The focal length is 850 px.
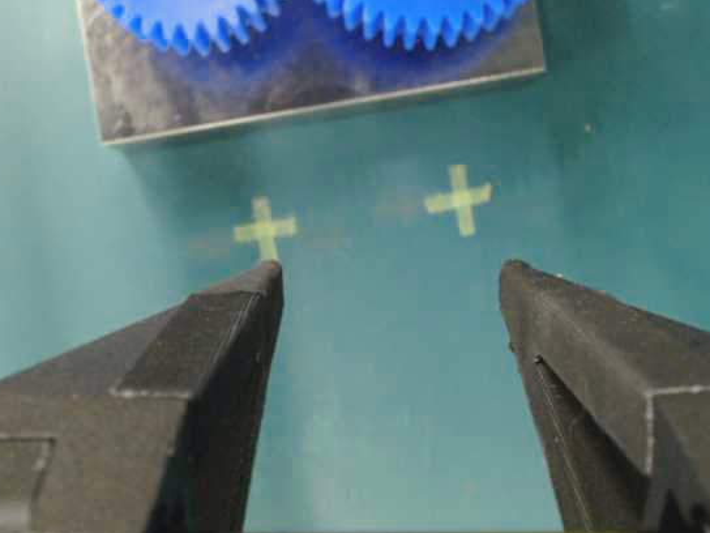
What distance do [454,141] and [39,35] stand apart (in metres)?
0.15

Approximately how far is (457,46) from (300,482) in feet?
0.53

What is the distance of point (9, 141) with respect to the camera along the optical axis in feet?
1.00

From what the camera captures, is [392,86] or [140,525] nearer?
[140,525]

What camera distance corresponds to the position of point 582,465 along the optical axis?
122 millimetres

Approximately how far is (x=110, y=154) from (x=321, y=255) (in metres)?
0.08

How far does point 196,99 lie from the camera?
280 millimetres

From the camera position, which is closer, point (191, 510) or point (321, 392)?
point (191, 510)

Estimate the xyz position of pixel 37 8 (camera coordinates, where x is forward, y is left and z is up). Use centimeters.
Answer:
(30.4, 11.4, 9.3)

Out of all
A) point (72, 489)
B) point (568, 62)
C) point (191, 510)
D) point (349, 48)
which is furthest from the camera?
point (568, 62)

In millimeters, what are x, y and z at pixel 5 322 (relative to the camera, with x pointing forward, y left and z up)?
(306, 126, -20)

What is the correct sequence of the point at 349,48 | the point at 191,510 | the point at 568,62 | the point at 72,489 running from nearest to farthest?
the point at 72,489, the point at 191,510, the point at 349,48, the point at 568,62

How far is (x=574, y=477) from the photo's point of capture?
12.1 cm

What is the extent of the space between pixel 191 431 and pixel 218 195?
21.8cm

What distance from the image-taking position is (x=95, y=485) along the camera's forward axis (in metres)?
0.08

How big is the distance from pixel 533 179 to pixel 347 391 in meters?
0.10

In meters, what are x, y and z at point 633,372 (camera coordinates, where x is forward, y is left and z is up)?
(0.096, -0.032, -0.012)

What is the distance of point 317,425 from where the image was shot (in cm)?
30.6

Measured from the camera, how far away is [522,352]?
5.54 inches

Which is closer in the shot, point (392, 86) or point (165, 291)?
point (392, 86)

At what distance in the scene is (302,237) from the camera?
305mm

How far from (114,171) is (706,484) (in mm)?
261

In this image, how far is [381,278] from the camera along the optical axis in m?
0.30
